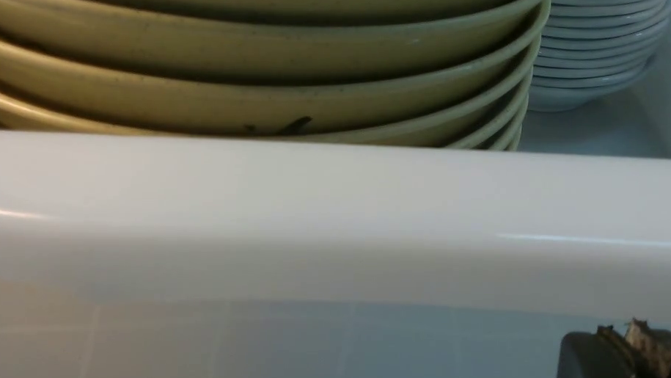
Of pixel <666, 3> and pixel <226, 237>, which sits deeper in the scene? pixel <666, 3>
Of the white tub @ <365, 213> and pixel <637, 50>, which sits deeper in the scene? pixel <637, 50>
Of pixel <627, 321> and pixel <565, 97>, which sits deeper in the scene? pixel <565, 97>
how far away is pixel <347, 250> from the camera in this shot about 4.9 inches
